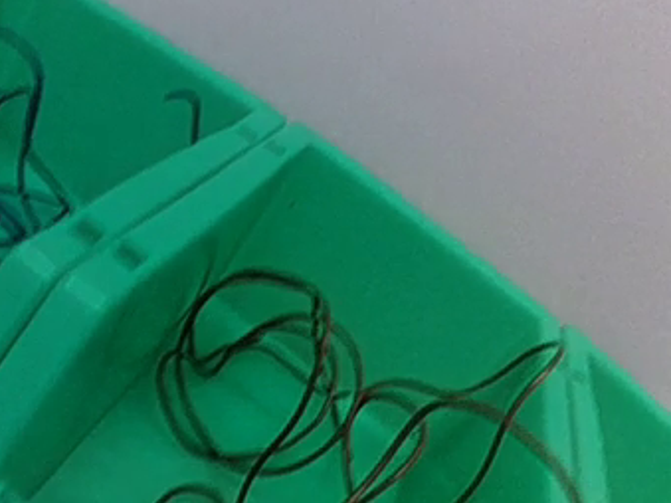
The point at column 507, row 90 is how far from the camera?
I'd say 356 mm.

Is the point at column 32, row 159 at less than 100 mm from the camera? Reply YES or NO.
NO

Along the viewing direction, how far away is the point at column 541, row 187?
369 mm from the camera.

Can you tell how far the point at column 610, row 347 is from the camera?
Depth: 392 mm.

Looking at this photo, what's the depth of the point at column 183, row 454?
Depth: 189 mm.

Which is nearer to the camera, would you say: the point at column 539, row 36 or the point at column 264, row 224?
It looks like the point at column 264, row 224 is nearer.

